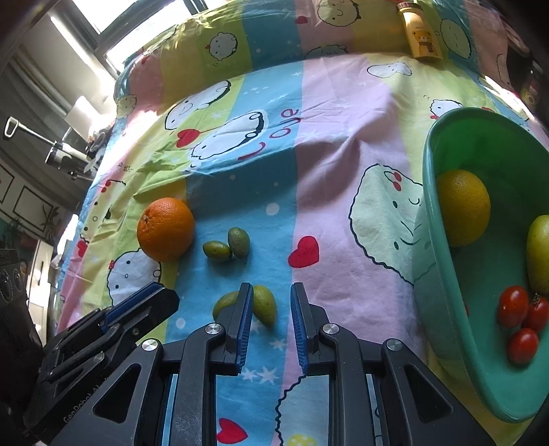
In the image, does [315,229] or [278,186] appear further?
[278,186]

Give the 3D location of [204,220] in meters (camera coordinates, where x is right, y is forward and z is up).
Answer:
(-0.071, 0.212, 0.015)

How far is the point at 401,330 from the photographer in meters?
0.090

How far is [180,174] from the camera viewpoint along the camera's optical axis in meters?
0.216

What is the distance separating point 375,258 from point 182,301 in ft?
0.555

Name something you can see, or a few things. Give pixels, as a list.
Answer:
- pear-shaped fruit [539, 254]
- yellow fruit [463, 205]

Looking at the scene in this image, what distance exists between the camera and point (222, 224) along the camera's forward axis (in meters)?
0.205

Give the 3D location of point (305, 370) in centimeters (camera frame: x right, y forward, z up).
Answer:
(1.2, 6.8, -5.1)

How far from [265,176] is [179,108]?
1.184 feet

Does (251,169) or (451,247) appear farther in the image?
(251,169)

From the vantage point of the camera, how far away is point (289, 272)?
159 millimetres

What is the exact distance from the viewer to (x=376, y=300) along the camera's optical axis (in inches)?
4.17

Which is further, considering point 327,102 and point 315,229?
point 327,102

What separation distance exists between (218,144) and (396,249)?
218 mm

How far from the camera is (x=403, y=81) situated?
0.629 feet

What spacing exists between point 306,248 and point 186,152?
22.7 centimetres

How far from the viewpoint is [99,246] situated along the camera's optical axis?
0.264 m

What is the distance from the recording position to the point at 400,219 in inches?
5.16
